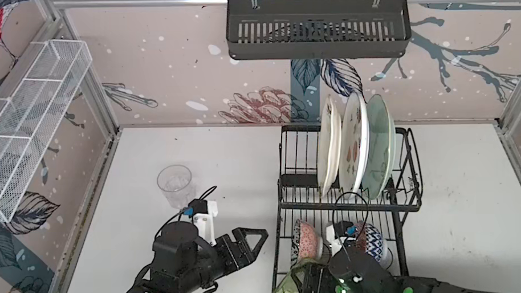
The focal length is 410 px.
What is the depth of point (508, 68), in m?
1.134
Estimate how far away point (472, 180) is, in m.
1.108
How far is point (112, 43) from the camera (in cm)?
106.9
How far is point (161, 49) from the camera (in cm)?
108.8
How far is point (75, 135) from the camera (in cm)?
111.9
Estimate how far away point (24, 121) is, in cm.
81.4
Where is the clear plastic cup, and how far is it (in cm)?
(177, 182), 106.7 cm
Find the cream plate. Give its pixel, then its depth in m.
(329, 146), 0.694 m
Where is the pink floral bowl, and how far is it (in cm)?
(309, 236), 86.7 cm
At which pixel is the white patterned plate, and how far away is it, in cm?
(356, 166), 69.0 cm
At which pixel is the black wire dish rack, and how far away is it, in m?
(354, 187), 0.717 m
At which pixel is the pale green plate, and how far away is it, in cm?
(382, 163), 70.6 cm
